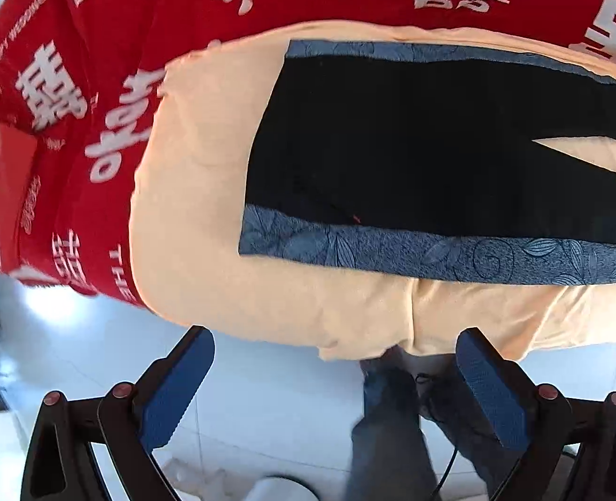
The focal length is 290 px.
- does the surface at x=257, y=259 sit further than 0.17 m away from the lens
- yes
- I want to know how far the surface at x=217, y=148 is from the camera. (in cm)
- It's about 38.9 cm away.
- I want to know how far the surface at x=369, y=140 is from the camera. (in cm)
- Somewhere near 32.5 cm.
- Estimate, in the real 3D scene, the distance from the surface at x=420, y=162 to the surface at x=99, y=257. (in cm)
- I get 57.2 cm.
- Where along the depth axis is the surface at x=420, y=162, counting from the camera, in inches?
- Estimated at 12.0 in.
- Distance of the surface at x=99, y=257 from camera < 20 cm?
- no
